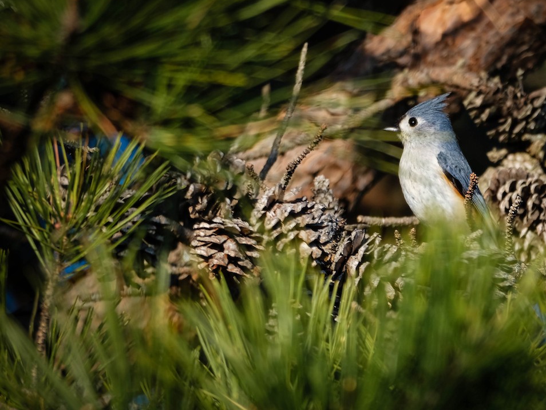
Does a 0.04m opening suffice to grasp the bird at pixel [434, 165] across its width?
no

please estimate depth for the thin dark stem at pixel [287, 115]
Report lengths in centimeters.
Around 49.5cm.

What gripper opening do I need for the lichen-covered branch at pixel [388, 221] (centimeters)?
I'd put it at 0.7cm.

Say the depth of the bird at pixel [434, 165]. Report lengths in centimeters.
It's about 67.3cm away.

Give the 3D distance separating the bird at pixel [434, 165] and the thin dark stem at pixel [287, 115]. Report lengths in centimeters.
Roughly 20.7cm.

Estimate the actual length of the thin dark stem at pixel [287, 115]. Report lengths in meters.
Around 0.082m, longest side.

